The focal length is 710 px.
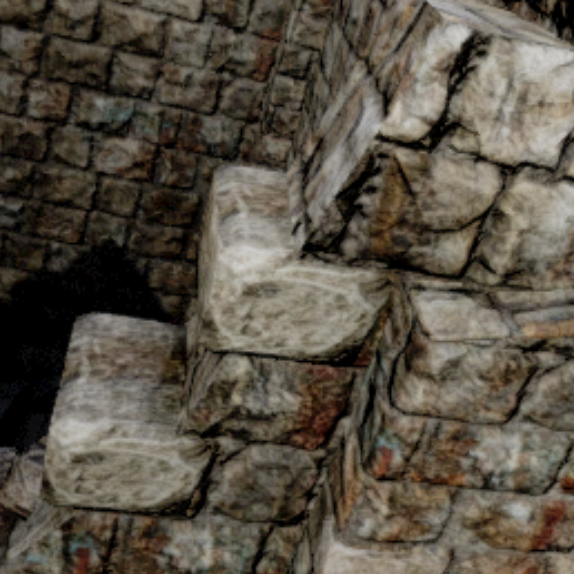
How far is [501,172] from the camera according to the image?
96.9 inches

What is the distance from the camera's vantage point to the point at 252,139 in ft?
25.1

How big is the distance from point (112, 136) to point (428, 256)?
5598mm

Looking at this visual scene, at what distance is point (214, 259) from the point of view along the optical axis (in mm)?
2692

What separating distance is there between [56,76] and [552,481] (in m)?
6.07

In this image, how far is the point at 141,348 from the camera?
135 inches

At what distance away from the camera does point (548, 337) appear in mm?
2489

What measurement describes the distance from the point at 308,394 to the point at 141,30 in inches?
202

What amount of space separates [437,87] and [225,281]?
1.01 metres

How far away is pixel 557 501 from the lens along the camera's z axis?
118 inches

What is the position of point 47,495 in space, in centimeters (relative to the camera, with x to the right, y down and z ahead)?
(-100, 84, 316)

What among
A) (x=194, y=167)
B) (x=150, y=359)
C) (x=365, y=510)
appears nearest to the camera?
(x=365, y=510)

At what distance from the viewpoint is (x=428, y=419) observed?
265 cm

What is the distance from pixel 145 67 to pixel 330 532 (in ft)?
17.7

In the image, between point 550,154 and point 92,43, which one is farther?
point 92,43

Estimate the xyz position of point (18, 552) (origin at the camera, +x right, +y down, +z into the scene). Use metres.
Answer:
(-1.17, 1.13, 3.36)

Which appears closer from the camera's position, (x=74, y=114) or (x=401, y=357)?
(x=401, y=357)

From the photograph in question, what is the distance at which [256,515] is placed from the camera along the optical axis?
336 cm

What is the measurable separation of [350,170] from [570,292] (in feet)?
3.19

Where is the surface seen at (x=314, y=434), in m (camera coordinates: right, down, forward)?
(0.12, 0.59, 3.11)

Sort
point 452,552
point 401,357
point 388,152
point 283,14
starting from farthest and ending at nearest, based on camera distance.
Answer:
1. point 283,14
2. point 452,552
3. point 401,357
4. point 388,152

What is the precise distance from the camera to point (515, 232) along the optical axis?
2614mm

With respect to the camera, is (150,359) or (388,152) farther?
(150,359)
